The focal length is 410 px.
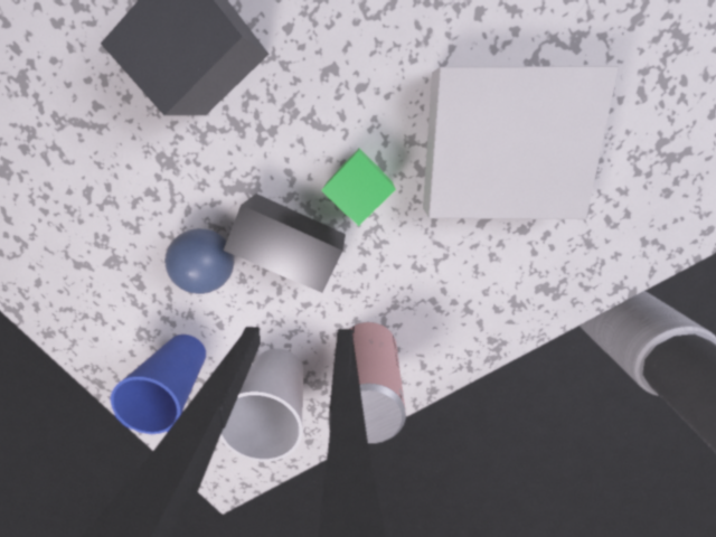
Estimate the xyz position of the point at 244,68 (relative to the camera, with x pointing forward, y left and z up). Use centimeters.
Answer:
(35.2, 10.0, 17.5)

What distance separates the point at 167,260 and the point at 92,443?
5.985 ft

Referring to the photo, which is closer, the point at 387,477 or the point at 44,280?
the point at 44,280

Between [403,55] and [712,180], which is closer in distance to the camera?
[403,55]

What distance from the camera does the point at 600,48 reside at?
36.7 cm

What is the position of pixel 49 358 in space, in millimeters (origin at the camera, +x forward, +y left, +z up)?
(1574, 1225, -358)

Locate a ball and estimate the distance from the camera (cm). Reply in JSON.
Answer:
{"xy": [198, 261], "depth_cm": 37.6}

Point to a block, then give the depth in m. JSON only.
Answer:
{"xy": [359, 187], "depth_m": 0.365}

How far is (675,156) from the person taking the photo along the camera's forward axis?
398 mm

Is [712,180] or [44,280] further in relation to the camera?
[44,280]

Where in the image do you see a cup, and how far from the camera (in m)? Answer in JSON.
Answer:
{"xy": [265, 416], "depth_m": 0.460}

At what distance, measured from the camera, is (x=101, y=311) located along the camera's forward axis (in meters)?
0.47

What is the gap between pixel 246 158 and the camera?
40.4cm

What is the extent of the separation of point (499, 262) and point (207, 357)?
35.6 cm

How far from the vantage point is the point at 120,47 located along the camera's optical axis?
0.29 m

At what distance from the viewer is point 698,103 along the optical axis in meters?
0.38

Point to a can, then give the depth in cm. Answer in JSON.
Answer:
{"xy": [379, 380], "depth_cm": 36.1}

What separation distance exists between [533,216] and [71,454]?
2.16m

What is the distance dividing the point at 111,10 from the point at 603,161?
479 mm

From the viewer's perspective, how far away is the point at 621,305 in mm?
512

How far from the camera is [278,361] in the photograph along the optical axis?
449 mm

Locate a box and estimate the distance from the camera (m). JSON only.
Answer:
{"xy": [185, 53], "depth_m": 0.291}
